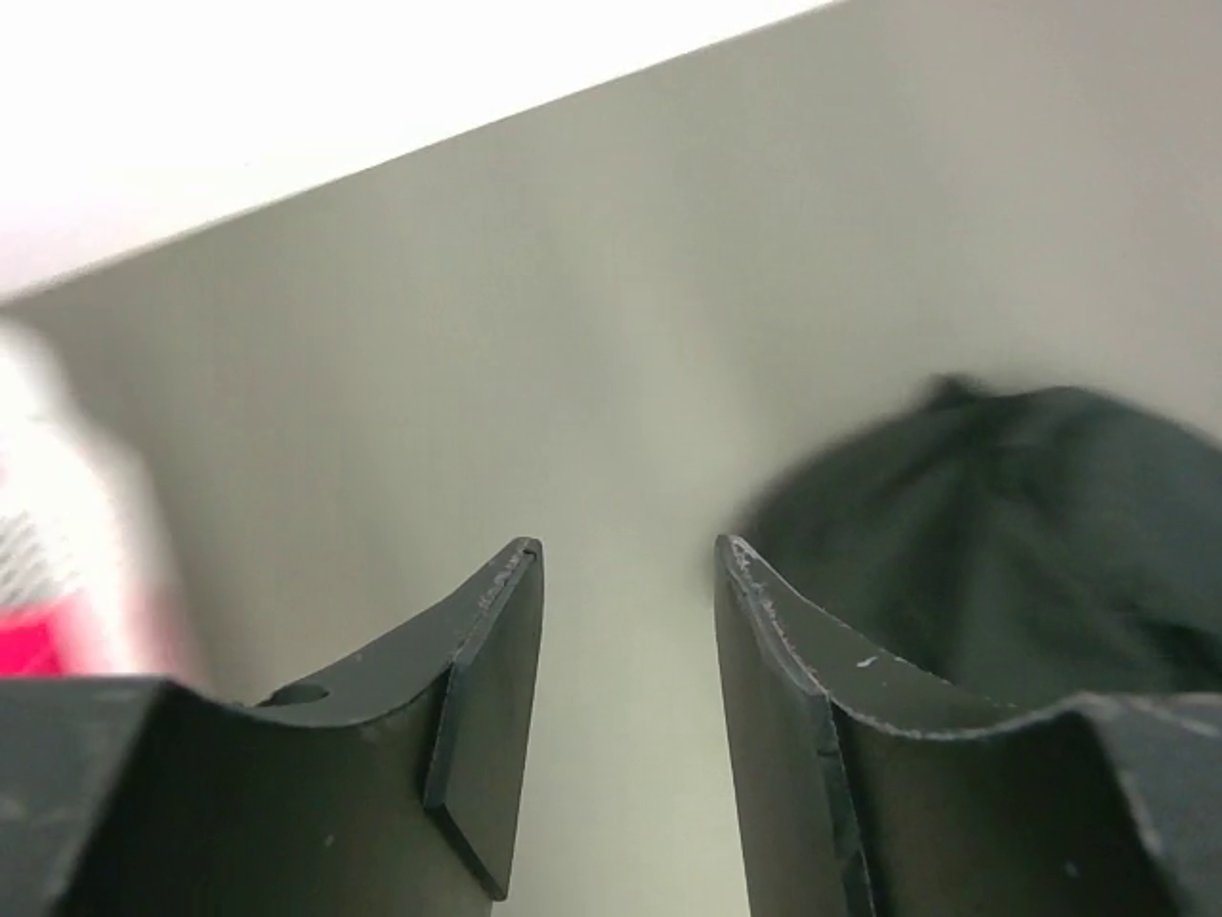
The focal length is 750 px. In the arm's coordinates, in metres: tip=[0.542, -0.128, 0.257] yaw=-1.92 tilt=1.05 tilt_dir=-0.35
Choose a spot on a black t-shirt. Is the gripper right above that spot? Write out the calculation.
Black t-shirt: pixel (1032, 516)
Going straight down, the gripper lands at: (627, 579)
Error right in the image ≈ 0.197 m
Error up in the image ≈ 0.029 m
Image right, in the arm's axes = (cos(yaw), sin(yaw)) = (cos(-1.92), sin(-1.92)) = (-0.342, -0.940)
Image up, in the arm's axes = (-sin(yaw), cos(yaw)) = (0.940, -0.342)
Move = error right × image right + error up × image up = 0.197 × (-0.342, -0.940) + 0.029 × (0.940, -0.342) = (-0.040, -0.195) m
Goal = tip + move = (0.542, -0.128) + (-0.040, -0.195) = (0.502, -0.323) m
Distance to move = √((-0.040)² + (-0.195)²) = 0.199 m
Lined up (within 0.02 m)? 0.199 ≥ 0.02, so no
